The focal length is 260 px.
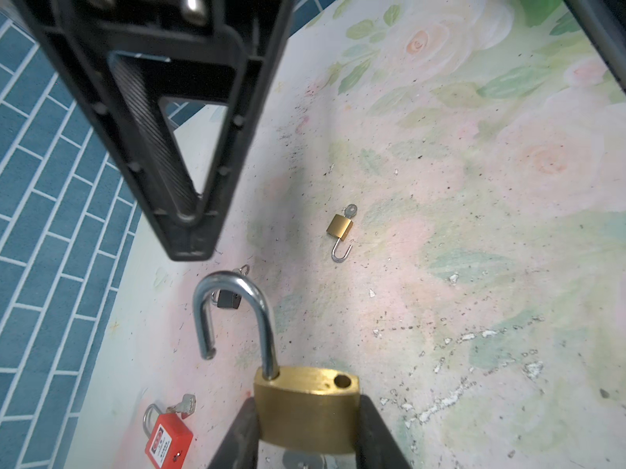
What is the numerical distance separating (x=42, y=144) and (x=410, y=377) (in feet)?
2.332

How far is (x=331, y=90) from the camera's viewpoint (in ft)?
1.225

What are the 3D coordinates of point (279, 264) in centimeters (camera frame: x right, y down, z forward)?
(-3.9, 3.3, 29.8)

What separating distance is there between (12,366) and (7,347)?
0.094 feet

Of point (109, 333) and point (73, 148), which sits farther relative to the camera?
point (73, 148)

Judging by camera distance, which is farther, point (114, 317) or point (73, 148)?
point (73, 148)

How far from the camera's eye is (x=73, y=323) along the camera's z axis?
1.518 ft

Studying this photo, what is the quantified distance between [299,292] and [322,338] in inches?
2.06

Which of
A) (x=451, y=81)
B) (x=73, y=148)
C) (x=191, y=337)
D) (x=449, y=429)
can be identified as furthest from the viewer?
(x=73, y=148)

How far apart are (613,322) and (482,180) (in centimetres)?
11.3

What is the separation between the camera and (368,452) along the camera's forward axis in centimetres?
6.8

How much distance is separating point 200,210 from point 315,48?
1.468 ft

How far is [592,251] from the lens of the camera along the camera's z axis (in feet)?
0.534

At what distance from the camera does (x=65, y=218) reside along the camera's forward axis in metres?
0.496

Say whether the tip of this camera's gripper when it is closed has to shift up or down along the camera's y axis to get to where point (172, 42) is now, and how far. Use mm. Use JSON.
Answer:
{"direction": "up", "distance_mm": 106}

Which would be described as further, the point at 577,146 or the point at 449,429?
the point at 577,146

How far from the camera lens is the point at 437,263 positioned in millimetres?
206

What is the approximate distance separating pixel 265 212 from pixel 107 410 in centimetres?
37.3

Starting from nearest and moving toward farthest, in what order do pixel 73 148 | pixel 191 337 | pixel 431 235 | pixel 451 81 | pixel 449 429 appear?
pixel 449 429
pixel 431 235
pixel 451 81
pixel 191 337
pixel 73 148

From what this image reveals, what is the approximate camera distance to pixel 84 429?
0.388 meters

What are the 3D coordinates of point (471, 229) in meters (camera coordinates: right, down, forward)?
(0.120, -0.002, 0.204)

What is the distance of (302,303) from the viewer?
0.852 feet

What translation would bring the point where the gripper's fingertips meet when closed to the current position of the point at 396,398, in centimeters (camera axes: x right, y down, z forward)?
(6.3, 5.2, 9.3)

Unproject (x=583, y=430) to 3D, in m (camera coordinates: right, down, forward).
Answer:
(0.141, 0.096, 0.134)

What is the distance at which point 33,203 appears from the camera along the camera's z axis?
0.463 metres

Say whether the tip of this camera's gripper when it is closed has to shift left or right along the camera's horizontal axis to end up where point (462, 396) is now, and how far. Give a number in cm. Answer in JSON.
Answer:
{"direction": "right", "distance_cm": 10.0}

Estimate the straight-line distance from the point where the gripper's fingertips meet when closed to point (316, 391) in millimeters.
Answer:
16
